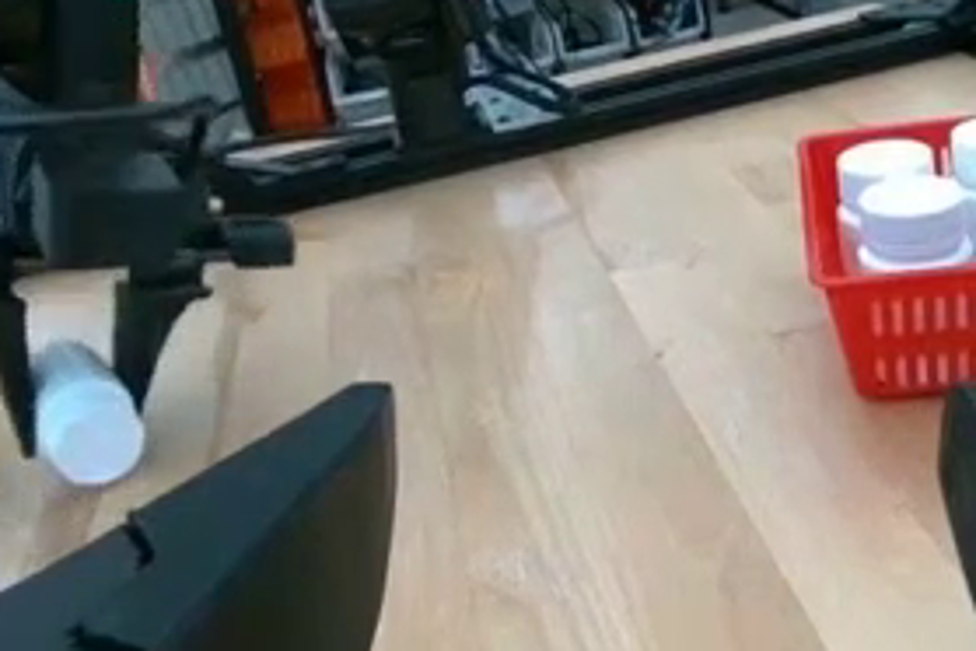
Operator: Edge to edge, how wide is the bottle at [85, 414]?
Robot: Around 40 mm.
Operator: What is the longest measurement of the bottle at [85, 414]?
Robot: Around 59 mm.
Operator: depth of the bottle at [85, 414]
Robot: Around 456 mm.
